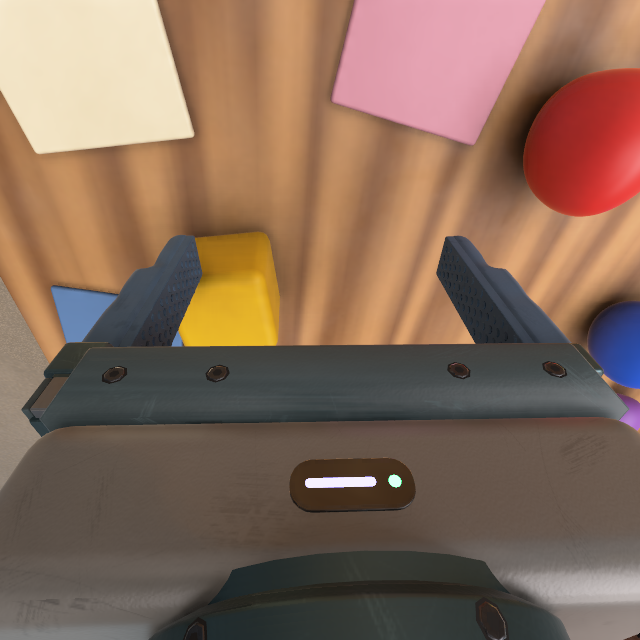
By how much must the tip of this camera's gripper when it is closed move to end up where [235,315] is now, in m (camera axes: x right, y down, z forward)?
(-0.044, 0.028, 0.017)

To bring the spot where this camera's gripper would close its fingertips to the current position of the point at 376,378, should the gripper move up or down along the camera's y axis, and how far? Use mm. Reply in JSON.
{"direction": "down", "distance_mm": 42}

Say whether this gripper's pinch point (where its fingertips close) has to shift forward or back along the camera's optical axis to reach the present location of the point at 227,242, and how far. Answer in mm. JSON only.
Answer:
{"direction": "forward", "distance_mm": 31}

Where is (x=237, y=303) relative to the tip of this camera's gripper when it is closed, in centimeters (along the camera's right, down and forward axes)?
(-4.1, 2.2, 1.2)

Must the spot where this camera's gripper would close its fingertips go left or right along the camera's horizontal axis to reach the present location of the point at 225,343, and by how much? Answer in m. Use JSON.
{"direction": "left", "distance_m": 0.052}

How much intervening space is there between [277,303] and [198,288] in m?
0.055

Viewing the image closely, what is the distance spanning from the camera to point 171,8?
14.2 centimetres

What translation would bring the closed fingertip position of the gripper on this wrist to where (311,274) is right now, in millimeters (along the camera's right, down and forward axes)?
(-6, 0, 65)

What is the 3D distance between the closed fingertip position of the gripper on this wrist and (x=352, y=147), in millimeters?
64

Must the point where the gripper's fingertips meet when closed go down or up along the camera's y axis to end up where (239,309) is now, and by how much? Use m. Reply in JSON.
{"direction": "down", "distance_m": 0.025}

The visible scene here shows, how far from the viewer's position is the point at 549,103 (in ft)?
0.518

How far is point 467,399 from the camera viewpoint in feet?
0.223

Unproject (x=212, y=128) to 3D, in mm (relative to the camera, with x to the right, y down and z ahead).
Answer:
(-52, -93, 170)

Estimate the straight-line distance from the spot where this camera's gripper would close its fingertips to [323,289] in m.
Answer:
0.074

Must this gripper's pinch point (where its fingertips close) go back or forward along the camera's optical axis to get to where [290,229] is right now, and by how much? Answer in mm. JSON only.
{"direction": "forward", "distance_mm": 45}

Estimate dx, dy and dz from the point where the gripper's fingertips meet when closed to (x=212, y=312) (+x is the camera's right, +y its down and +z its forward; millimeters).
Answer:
(-55, 26, 15)

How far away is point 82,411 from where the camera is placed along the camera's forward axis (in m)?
0.064

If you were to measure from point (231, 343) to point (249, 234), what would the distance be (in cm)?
6.2

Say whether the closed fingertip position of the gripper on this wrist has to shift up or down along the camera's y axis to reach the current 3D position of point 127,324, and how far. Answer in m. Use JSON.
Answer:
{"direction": "down", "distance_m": 0.031}

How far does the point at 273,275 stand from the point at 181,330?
0.059m
